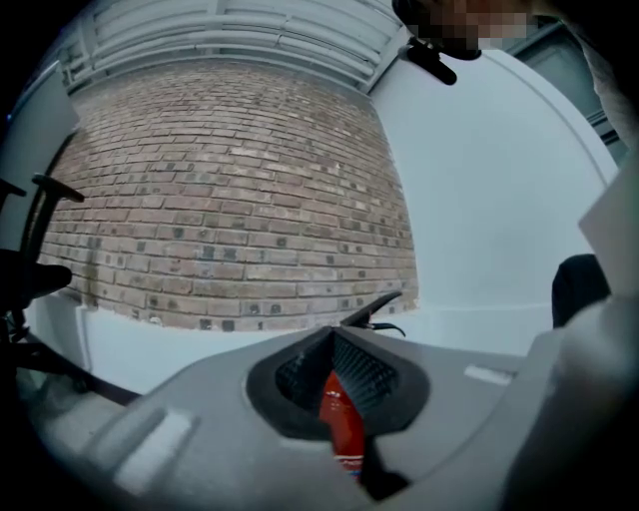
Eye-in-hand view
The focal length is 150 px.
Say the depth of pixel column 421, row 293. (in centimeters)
I'd estimate 77.4 cm.
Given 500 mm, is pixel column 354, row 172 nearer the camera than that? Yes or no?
No.
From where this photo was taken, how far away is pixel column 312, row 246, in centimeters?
It's about 58.5 cm away.
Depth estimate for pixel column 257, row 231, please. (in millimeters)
Estimated at 512 mm.
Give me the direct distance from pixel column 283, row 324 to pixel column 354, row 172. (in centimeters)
roughly 82.3 cm
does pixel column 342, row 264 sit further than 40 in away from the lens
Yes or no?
No.
